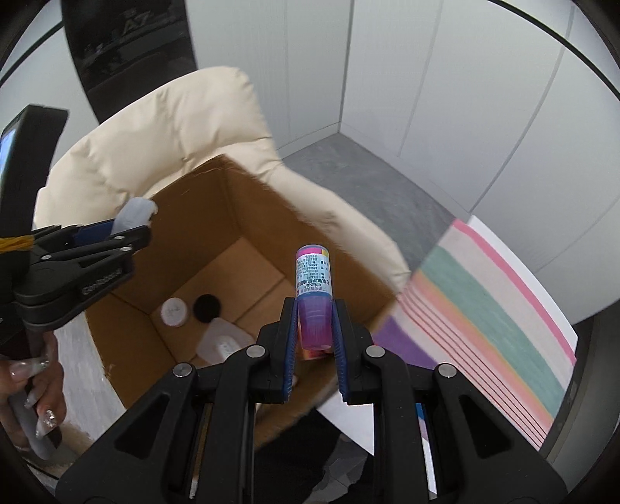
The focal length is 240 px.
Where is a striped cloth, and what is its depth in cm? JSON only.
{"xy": [464, 310], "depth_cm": 37.4}
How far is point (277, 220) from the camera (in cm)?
30.7
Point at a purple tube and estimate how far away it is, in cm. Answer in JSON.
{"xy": [313, 270], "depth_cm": 12.7}
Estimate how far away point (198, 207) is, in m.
0.341
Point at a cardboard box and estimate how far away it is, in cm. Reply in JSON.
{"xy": [227, 237], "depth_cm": 44.8}
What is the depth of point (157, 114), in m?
0.322
